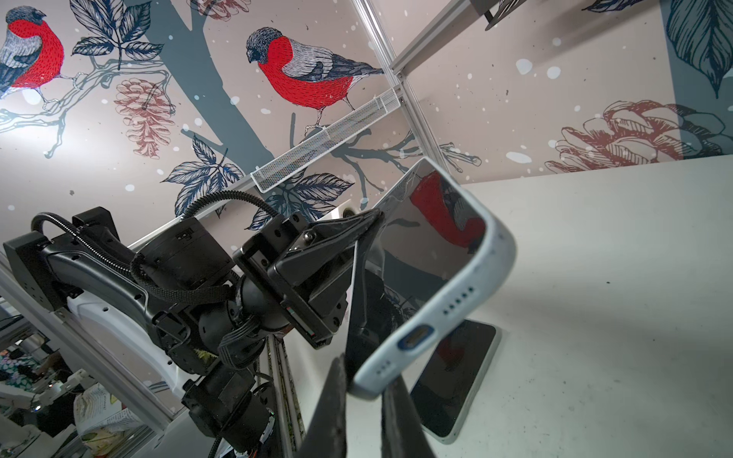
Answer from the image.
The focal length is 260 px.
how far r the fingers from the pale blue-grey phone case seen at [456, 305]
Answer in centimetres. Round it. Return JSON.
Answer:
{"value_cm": 5}
